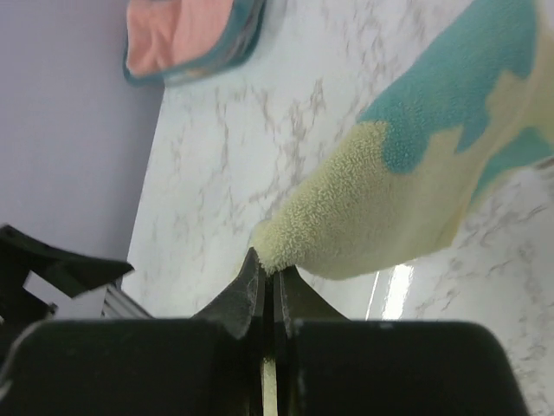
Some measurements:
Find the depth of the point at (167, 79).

~68.1 centimeters

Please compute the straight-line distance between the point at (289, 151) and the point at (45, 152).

~51.3 centimeters

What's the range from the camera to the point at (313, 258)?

~12.6 centimeters

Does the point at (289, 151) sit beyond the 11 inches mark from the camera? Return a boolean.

true

